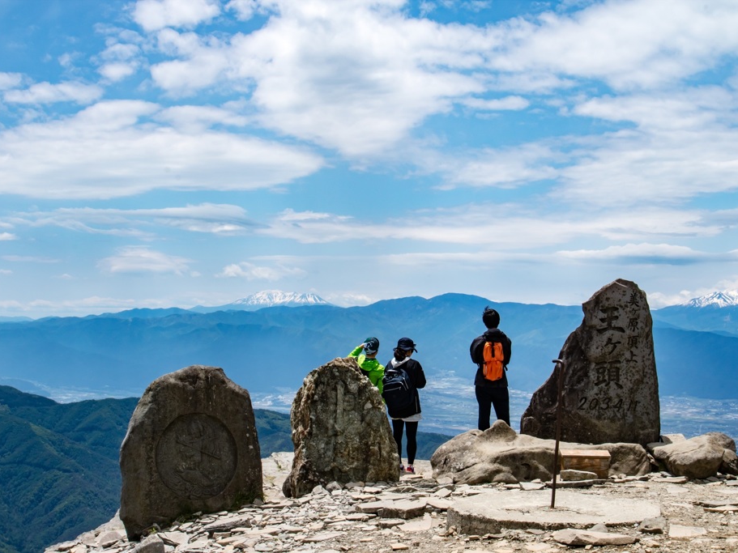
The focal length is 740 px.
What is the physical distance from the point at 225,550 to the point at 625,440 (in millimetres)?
9238

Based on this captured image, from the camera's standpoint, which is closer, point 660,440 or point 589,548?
point 589,548

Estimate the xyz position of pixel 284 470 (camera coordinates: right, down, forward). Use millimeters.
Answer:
(-1969, 4525, 17368)

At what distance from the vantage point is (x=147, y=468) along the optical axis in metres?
11.6

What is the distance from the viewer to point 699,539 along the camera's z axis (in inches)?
330

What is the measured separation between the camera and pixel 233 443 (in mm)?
12303

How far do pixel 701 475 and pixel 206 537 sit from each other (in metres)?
8.48

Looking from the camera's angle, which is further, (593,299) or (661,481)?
(593,299)

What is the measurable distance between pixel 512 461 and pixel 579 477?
112cm

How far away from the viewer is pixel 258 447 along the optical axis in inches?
505

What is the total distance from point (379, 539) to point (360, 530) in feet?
1.70

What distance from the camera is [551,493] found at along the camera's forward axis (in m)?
10.9

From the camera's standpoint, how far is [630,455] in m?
13.7

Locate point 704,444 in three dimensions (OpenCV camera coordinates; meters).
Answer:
(6.08, 3.04, 13.57)

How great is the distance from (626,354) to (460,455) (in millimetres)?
4801

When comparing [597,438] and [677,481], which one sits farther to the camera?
[597,438]

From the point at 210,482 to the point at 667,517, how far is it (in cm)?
685

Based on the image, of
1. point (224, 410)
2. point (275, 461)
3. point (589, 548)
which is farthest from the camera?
point (275, 461)

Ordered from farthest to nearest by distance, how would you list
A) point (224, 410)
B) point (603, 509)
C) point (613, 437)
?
point (613, 437) > point (224, 410) > point (603, 509)

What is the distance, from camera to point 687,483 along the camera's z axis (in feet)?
41.6

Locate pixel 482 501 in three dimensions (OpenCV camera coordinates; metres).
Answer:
(1.54, 3.06, 10.14)

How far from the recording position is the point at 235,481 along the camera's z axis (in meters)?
12.2

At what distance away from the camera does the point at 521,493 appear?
10901 mm
